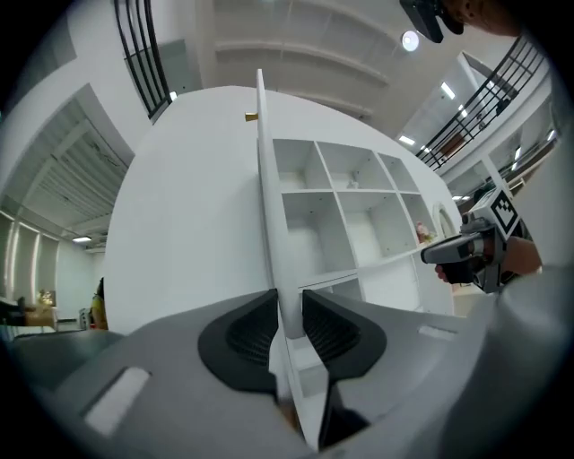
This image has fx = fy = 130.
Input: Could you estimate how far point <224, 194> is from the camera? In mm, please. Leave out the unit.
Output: 671
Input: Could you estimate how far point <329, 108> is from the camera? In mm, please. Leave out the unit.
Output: 1271
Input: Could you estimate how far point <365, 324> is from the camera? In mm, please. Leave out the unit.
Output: 44
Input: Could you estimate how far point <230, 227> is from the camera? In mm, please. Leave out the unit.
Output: 624
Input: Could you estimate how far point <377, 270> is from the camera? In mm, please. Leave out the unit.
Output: 691
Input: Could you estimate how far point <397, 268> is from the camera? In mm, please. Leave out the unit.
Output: 717
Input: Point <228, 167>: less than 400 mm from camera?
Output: No
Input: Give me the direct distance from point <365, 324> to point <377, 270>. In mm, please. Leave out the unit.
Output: 831
